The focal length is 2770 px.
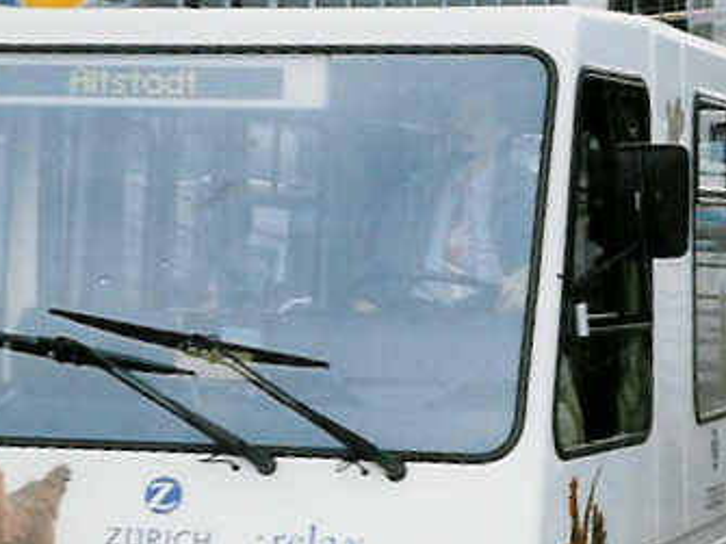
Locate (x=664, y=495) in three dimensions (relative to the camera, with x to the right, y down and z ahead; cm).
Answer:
(92, 69, 855)

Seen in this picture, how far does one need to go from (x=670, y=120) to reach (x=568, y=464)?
1.57 metres

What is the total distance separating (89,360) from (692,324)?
2.29 m

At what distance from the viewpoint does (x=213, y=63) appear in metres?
7.81

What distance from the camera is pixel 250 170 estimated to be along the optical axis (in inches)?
303

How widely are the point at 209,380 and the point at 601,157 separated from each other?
129 centimetres

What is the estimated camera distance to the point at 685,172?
25.6ft

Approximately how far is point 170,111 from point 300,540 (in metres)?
1.35

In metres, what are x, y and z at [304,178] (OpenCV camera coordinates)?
(-0.16, -0.26, 7.64)

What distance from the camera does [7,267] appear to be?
25.4ft

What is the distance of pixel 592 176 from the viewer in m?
7.76

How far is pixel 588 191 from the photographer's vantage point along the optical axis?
772cm

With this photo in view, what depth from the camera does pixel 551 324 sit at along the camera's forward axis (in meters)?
7.49

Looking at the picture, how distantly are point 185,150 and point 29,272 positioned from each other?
0.55 m

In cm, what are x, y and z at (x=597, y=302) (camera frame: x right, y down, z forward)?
(65, 9, 781)

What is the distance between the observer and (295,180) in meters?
7.64

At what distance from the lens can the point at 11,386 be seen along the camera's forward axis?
7.65 metres

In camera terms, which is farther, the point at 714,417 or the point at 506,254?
the point at 714,417

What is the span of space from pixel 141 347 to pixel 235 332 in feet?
0.87
